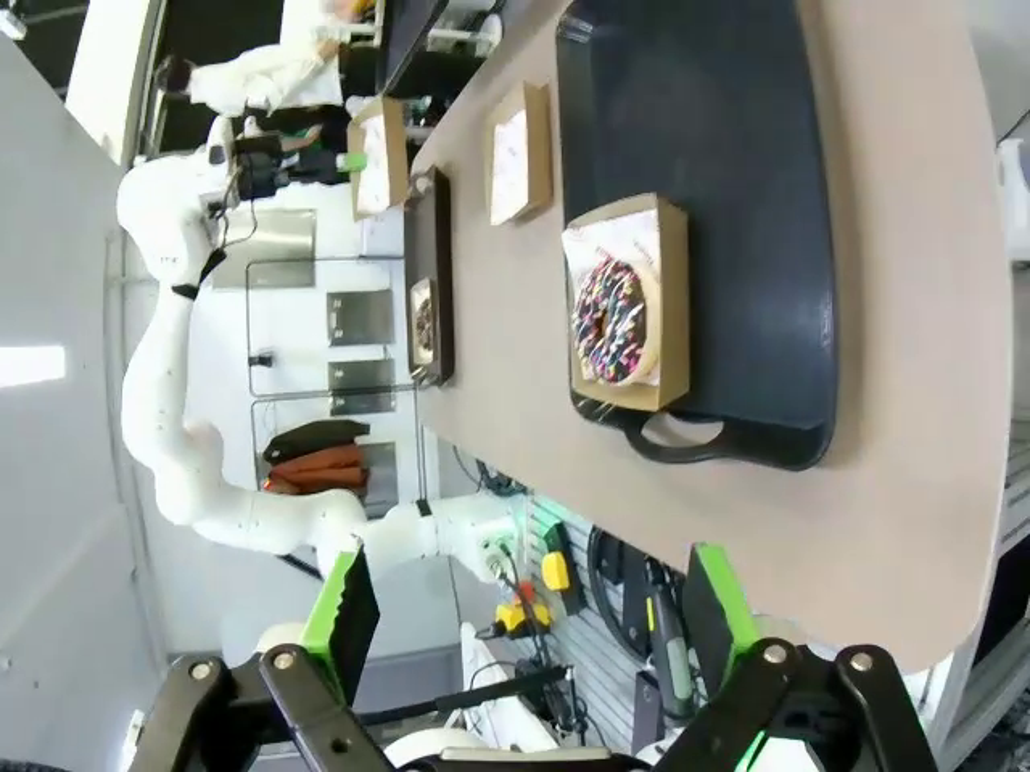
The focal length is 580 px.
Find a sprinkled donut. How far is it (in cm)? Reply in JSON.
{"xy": [617, 301], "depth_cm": 40.9}
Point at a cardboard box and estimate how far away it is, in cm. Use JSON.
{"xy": [377, 129], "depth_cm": 65.4}
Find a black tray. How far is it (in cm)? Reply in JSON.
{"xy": [688, 100], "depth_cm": 36.6}
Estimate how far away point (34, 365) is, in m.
2.209
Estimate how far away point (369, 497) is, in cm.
432.8
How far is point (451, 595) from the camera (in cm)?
458.1
